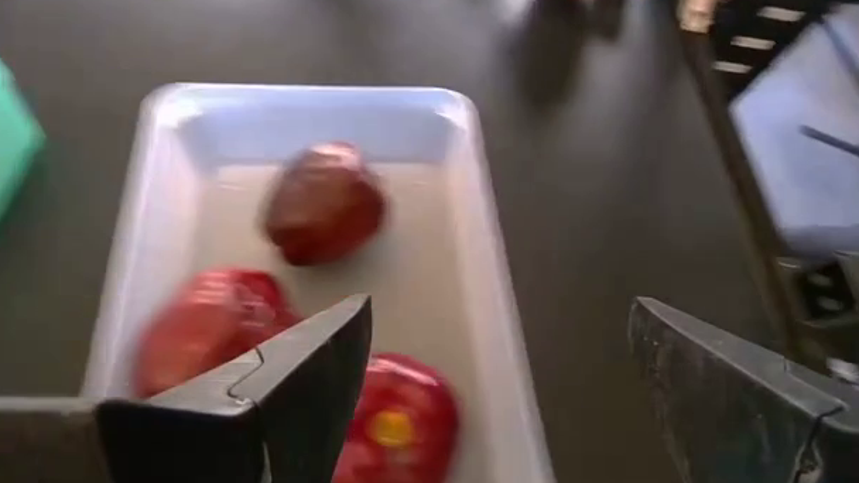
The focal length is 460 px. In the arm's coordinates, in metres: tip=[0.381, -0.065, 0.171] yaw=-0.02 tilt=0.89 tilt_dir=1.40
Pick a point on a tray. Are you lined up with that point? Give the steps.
Tray: at (221, 132)
Going straight down, the gripper lands at: (433, 399)
Gap right in the picture ≈ -0.132 m
Gap up in the picture ≈ 0.162 m
Picture right, in the arm's axes = (cos(yaw), sin(yaw)) = (cos(-0.02), sin(-0.02)) = (1.000, -0.020)
Picture up, in the arm's axes = (-sin(yaw), cos(yaw)) = (0.020, 1.000)
Move = gap right * picture right + gap up * picture up = -0.132 * (1.000, -0.020) + 0.162 * (0.020, 1.000) = (-0.129, 0.165) m
Target = tip + move = (0.381, -0.065) + (-0.129, 0.165) = (0.252, 0.100) m
Length of the move = sqrt((-0.129)^2 + 0.165^2) = 0.209 m
Lined up (within 0.02 m)? 0.209 >= 0.02, so no
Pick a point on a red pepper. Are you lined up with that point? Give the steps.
Red pepper: at (226, 311)
Going straight down, the gripper lands at: (433, 399)
Gap right in the picture ≈ -0.090 m
Gap up in the picture ≈ 0.032 m
Picture right, in the arm's axes = (cos(yaw), sin(yaw)) = (cos(-0.02), sin(-0.02)) = (1.000, -0.020)
Picture up, in the arm's axes = (-sin(yaw), cos(yaw)) = (0.020, 1.000)
Move = gap right * picture right + gap up * picture up = -0.090 * (1.000, -0.020) + 0.032 * (0.020, 1.000) = (-0.089, 0.034) m
Target = tip + move = (0.381, -0.065) + (-0.089, 0.034) = (0.292, -0.031) m
Length of the move = sqrt((-0.089)^2 + 0.034^2) = 0.095 m
Lined up (within 0.02 m)? 0.095 >= 0.02, so no
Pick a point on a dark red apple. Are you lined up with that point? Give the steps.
Dark red apple: at (324, 216)
Going straight down, the gripper lands at: (433, 399)
Gap right in the picture ≈ -0.058 m
Gap up in the picture ≈ 0.093 m
Picture right, in the arm's axes = (cos(yaw), sin(yaw)) = (cos(-0.02), sin(-0.02)) = (1.000, -0.020)
Picture up, in the arm's axes = (-sin(yaw), cos(yaw)) = (0.020, 1.000)
Move = gap right * picture right + gap up * picture up = -0.058 * (1.000, -0.020) + 0.093 * (0.020, 1.000) = (-0.056, 0.094) m
Target = tip + move = (0.381, -0.065) + (-0.056, 0.094) = (0.325, 0.029) m
Length of the move = sqrt((-0.056)^2 + 0.094^2) = 0.109 m
Lined up (within 0.02 m)? 0.109 >= 0.02, so no
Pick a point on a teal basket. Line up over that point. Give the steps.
Teal basket: at (16, 129)
Going straight down, the gripper lands at: (433, 399)
Gap right in the picture ≈ -0.256 m
Gap up in the picture ≈ 0.163 m
Picture right, in the arm's axes = (cos(yaw), sin(yaw)) = (cos(-0.02), sin(-0.02)) = (1.000, -0.020)
Picture up, in the arm's axes = (-sin(yaw), cos(yaw)) = (0.020, 1.000)
Move = gap right * picture right + gap up * picture up = -0.256 * (1.000, -0.020) + 0.163 * (0.020, 1.000) = (-0.253, 0.168) m
Target = tip + move = (0.381, -0.065) + (-0.253, 0.168) = (0.128, 0.103) m
Length of the move = sqrt((-0.253)^2 + 0.168^2) = 0.304 m
Lined up before the move (within 0.02 m)? 0.304 >= 0.02, so no
